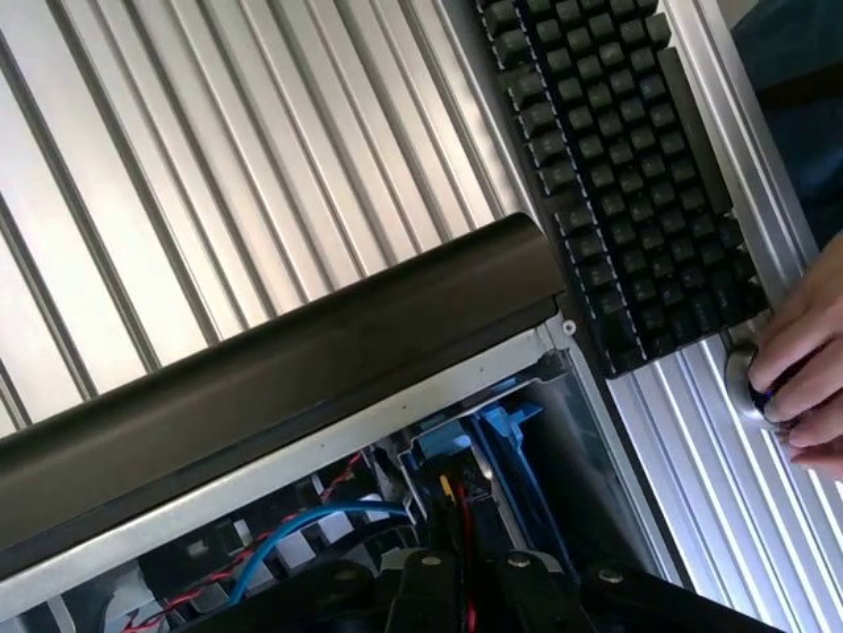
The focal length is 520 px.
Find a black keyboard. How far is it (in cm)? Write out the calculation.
Pixel: (619, 152)
Endpoints: (541, 190), (705, 132)
Span in the image = √((705 - 541)² + (190 - 132)²) = 174 px
Physical span ≈ 11.8 cm
Depth = focal length × physical span / span in the image = 520 × 11.8 / 174 = 35.3 cm
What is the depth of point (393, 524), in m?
0.22
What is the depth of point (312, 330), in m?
0.16
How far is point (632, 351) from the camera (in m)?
0.33
